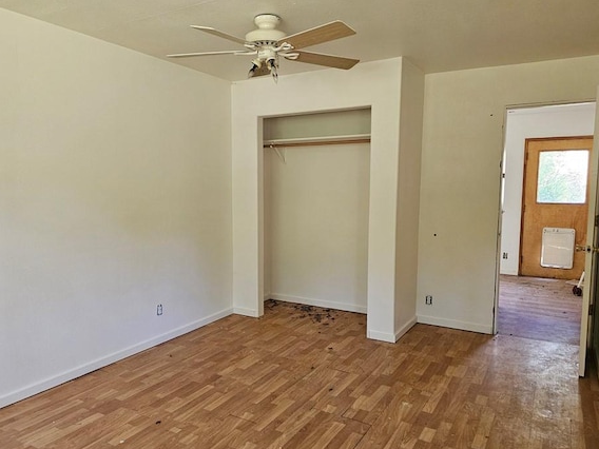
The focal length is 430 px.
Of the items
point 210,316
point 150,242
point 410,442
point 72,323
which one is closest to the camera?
point 410,442

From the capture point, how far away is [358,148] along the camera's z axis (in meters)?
4.83

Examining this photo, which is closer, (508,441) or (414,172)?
(508,441)

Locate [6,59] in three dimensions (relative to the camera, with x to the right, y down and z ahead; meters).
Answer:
(-1.87, -1.05, 2.71)

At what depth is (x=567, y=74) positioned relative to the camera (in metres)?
3.89

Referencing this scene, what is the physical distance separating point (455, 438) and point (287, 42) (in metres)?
2.52

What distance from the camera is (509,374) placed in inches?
134

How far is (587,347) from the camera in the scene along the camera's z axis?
152 inches

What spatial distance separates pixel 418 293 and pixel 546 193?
384 centimetres

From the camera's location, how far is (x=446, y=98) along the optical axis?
4.35 metres

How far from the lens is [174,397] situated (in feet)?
9.66

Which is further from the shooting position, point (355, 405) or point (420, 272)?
point (420, 272)

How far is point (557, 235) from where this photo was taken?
694 centimetres

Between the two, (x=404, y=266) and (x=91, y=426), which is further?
(x=404, y=266)

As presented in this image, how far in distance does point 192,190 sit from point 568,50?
3484 mm

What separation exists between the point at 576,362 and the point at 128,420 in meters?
3.55

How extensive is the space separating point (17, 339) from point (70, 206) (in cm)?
98

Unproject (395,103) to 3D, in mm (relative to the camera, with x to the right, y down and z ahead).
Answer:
(851, -1067, 3855)

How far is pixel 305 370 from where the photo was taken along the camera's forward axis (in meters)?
3.42

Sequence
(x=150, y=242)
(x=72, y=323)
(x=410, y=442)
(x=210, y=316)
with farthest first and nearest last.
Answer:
(x=210, y=316)
(x=150, y=242)
(x=72, y=323)
(x=410, y=442)

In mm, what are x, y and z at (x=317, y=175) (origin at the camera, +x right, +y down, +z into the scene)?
(214, -576, 5090)

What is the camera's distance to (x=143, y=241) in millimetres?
3707

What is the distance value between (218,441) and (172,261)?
1.96 meters
